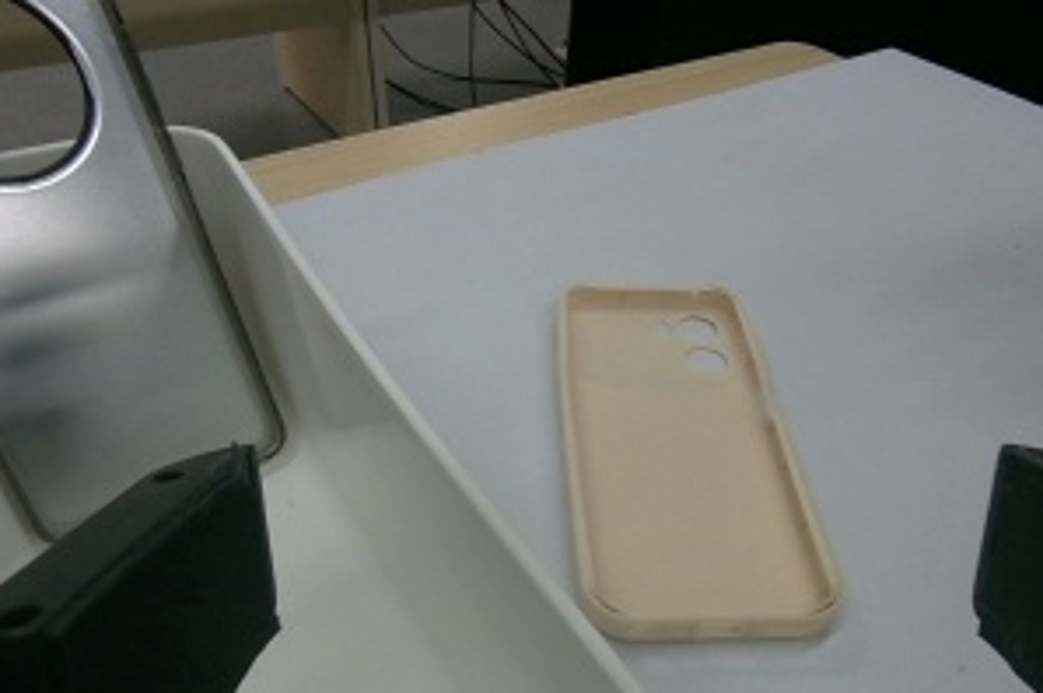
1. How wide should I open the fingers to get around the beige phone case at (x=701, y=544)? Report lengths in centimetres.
approx. 8.5cm
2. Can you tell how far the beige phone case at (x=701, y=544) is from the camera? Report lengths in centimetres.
approx. 25.4cm
